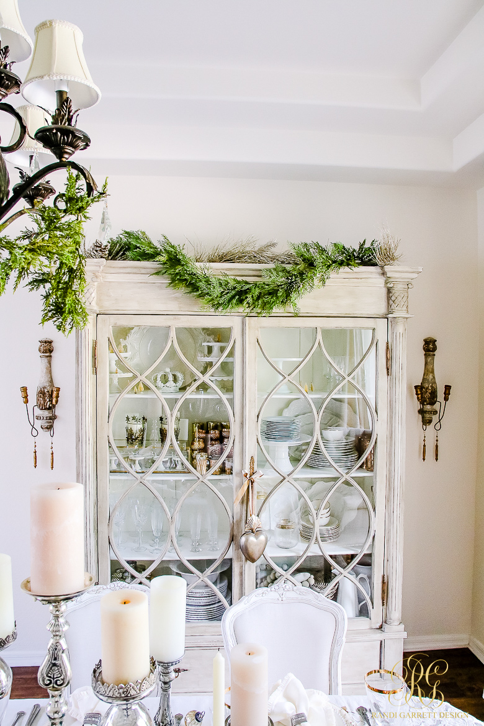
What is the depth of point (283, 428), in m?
1.952
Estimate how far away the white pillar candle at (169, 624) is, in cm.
74.1
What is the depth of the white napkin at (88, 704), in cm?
111.8
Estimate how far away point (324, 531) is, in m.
1.985
